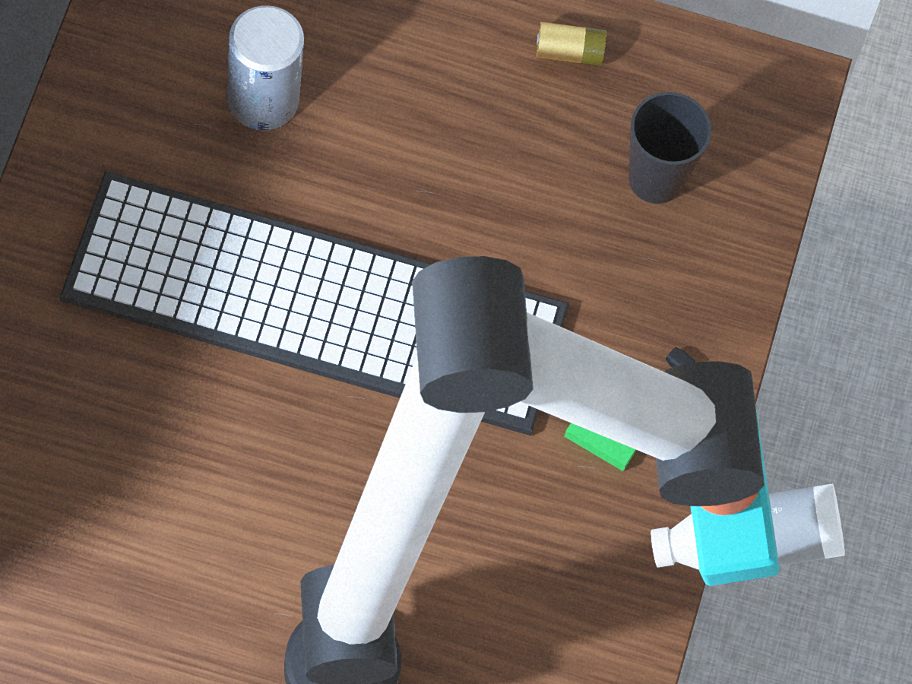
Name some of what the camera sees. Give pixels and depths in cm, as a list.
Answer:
- can (264, 68): 302.5 cm
- keyboard (259, 287): 305.4 cm

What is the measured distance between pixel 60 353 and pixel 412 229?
337mm

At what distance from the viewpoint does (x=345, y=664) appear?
9.146ft

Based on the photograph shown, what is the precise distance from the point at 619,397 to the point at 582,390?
34 millimetres

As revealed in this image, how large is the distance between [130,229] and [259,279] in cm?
12.4

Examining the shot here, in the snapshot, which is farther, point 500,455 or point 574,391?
point 500,455

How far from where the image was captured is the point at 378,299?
10.033 ft

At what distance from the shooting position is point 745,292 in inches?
122.37

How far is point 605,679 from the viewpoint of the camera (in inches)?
116.16

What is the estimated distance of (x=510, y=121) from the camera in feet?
10.364

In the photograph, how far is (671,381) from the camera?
2.395 meters

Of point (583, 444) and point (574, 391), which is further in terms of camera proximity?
point (583, 444)

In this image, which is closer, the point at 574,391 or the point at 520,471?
the point at 574,391

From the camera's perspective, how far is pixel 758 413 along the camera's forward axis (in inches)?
159.10

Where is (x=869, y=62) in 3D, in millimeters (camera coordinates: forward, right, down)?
(4242, 509, -344)

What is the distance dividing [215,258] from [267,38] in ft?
0.661

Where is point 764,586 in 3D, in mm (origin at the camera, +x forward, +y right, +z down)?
(3955, 354, 281)

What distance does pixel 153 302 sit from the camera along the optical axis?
304.0 cm
